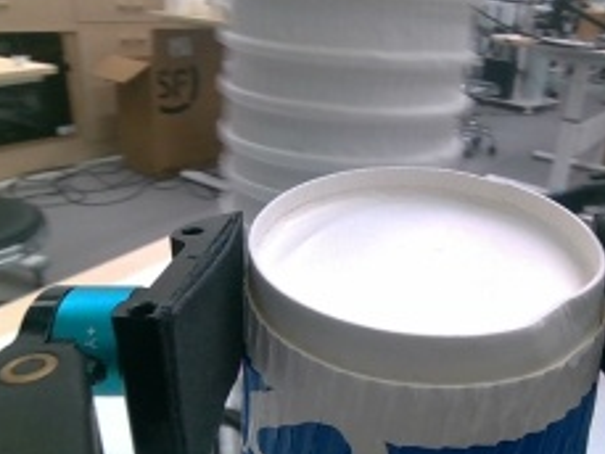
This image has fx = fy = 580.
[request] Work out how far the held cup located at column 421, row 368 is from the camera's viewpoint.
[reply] 0.068 m
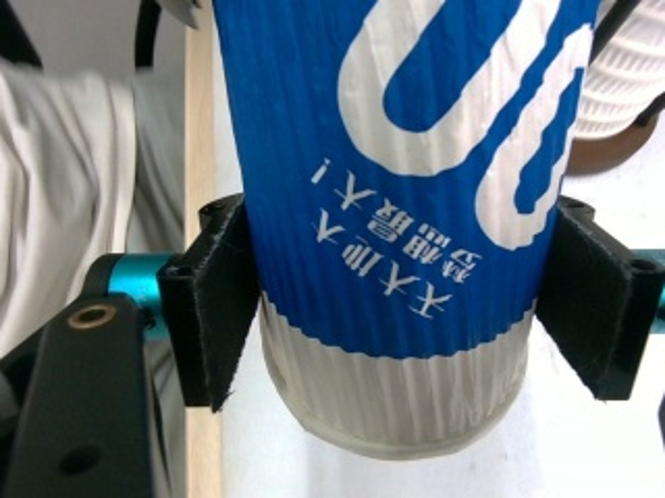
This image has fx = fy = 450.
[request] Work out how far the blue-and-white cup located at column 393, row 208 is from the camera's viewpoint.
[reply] 0.072 m
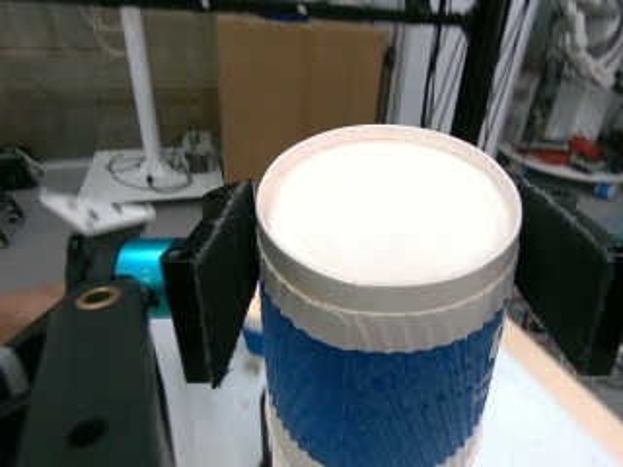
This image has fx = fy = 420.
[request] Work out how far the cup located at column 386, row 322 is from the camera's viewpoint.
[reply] 0.078 m
